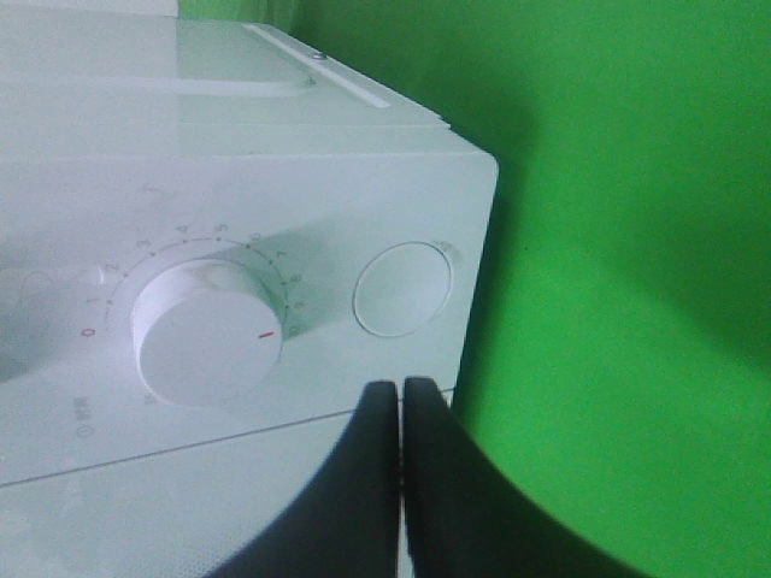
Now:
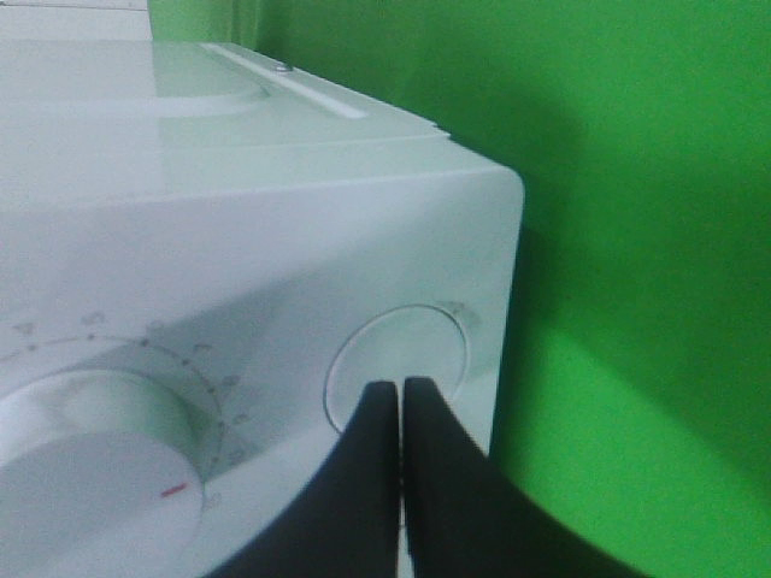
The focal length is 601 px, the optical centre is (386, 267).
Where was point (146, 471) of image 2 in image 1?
[252, 321]
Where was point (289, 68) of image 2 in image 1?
[324, 56]
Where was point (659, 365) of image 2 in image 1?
[575, 292]
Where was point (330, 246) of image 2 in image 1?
[368, 195]
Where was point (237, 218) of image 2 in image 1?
[313, 172]
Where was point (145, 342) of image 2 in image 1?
[248, 246]
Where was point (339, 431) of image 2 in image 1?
[360, 324]
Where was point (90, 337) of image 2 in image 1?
[218, 239]
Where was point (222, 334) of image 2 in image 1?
[295, 246]
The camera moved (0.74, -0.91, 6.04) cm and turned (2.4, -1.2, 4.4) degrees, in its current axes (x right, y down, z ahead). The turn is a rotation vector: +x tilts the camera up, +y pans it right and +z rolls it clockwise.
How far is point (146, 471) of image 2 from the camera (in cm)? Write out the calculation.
In image 1: (252, 321)
Lens distortion: small
Without the rotation = (252, 321) rotated by (-2.4, 1.2, -4.4) degrees = (270, 356)
Parallax in x = 270 - 146 = 124 px
Pixels from centre = 270 - 386 = -116 px
Depth = (focal length * move right - pixels from centre * move ahead) / parallax = (601 * 0.74 - (-116) * 6.04) / 124 = (444.74 - (-700.64)) / 124 = 1145.38 / 124 = 9.2 cm
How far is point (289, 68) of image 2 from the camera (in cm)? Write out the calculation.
In image 1: (324, 56)
Lens distortion: small
Without the rotation = (324, 56) rotated by (-2.4, 1.2, -4.4) degrees = (323, 89)
Parallax in x = 323 - 289 = 34 px
Pixels from centre = 323 - 386 = -63 px
Depth = (focal length * move right - pixels from centre * move ahead) / parallax = (601 * 0.74 - (-63) * 6.04) / 34 = (444.74 - (-380.52)) / 34 = 825.26 / 34 = 24.3 cm
